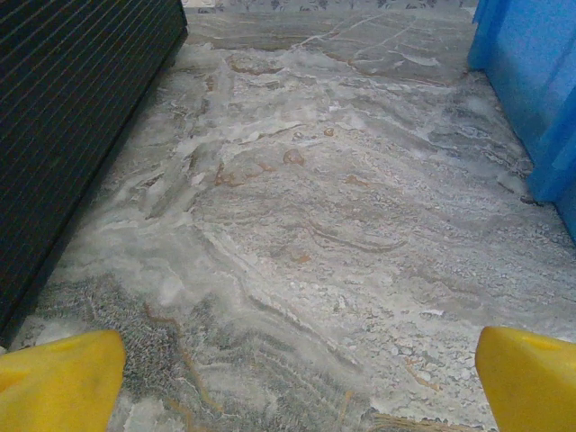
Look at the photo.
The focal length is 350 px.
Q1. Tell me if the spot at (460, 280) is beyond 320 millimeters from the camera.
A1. No

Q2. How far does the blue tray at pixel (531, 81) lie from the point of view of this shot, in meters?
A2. Looks like 0.206 meters.

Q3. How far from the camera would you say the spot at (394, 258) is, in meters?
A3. Close to 0.178 meters.

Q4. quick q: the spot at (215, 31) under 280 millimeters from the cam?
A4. No

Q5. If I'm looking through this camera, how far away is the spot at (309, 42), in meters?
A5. It's roughly 0.322 meters from the lens.

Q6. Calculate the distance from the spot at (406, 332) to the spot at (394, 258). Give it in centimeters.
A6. About 3.8 centimeters apart.

